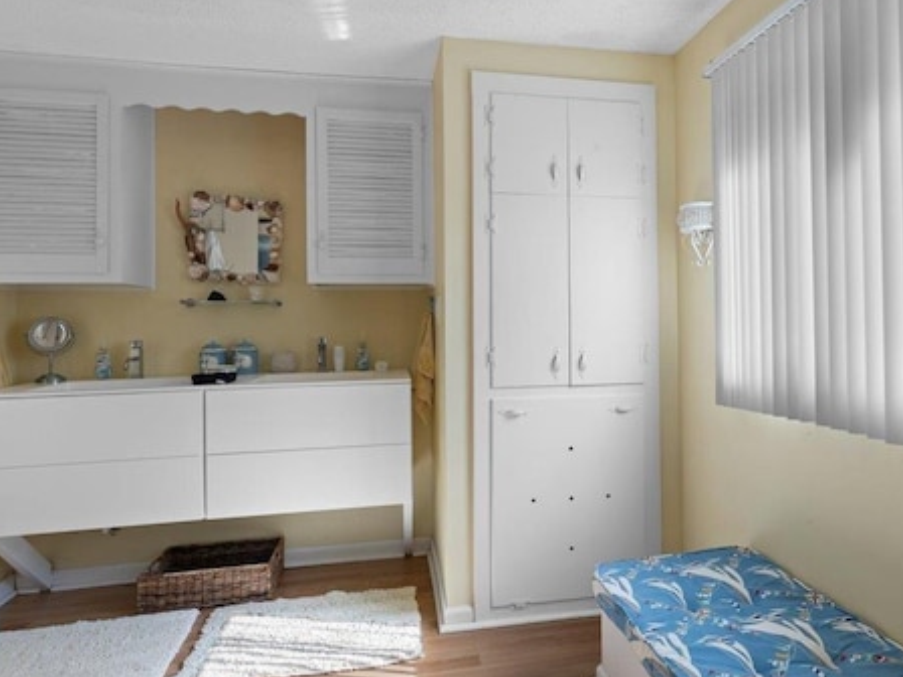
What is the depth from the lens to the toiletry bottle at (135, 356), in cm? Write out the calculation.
Edge pixels: (134, 339), (134, 378)
Physical size parallel to the image plane ≈ 20.6 cm
Apparent size = 378 − 339 = 39 px
Focal length ≈ 590 px
Distance = focal length × physical size ÷ apparent size = 590 × 20.6 ÷ 39 = 311.6 cm
